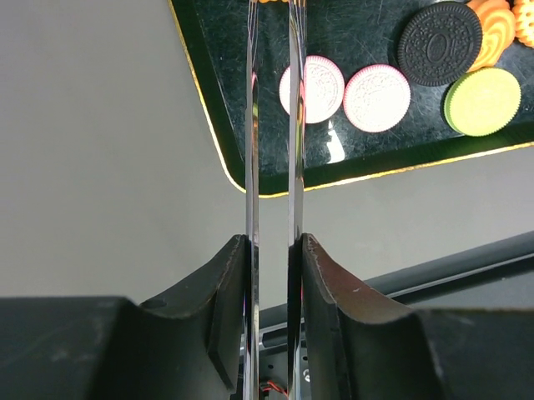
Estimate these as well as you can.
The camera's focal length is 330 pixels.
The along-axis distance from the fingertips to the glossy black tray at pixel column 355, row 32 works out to 0.142 metres.
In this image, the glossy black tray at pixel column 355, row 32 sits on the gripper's right.
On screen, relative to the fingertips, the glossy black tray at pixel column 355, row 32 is higher.
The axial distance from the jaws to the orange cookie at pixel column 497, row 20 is 0.125 metres.
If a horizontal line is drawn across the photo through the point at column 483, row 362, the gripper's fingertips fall above it.
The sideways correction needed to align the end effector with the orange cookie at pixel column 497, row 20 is 0.132 metres to the right.
